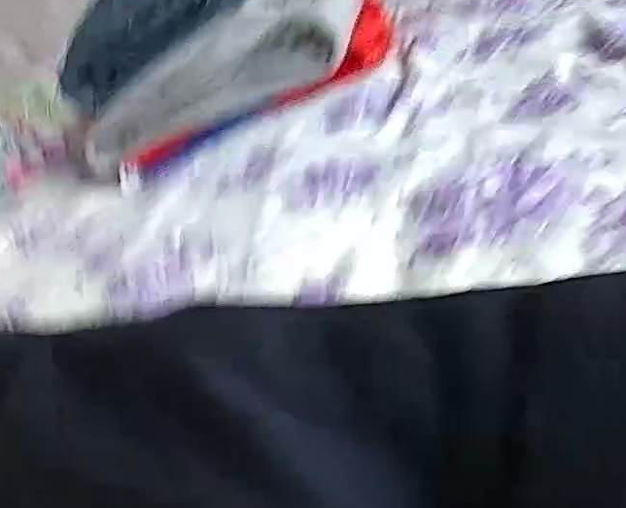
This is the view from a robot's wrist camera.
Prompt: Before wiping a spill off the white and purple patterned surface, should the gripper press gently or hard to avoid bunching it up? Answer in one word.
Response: Gently

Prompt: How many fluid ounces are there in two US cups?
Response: There are 16 US fluid ounces in two US cups.

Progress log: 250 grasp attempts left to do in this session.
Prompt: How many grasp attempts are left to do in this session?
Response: 250 grasp attempts

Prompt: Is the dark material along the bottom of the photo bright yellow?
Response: No, it isn't

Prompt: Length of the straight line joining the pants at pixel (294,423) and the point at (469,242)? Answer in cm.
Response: around 8.3 centimetres

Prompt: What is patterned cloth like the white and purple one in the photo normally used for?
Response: It is normally used for covering things or making items such as bedding or clothes.

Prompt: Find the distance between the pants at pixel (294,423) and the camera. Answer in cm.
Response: around 14.2 centimetres

